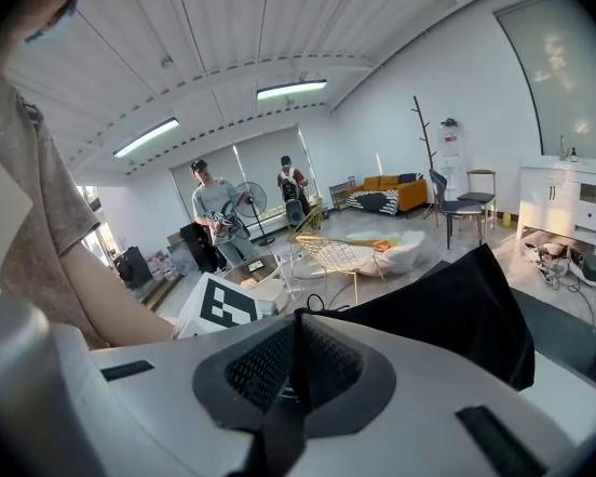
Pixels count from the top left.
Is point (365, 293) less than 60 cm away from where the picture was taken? No
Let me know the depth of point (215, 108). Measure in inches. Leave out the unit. 93.8
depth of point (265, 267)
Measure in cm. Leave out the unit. 142.9
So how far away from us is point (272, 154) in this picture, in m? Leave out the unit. 3.847
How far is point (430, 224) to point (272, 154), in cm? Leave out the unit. 371.7
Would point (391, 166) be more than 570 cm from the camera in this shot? No
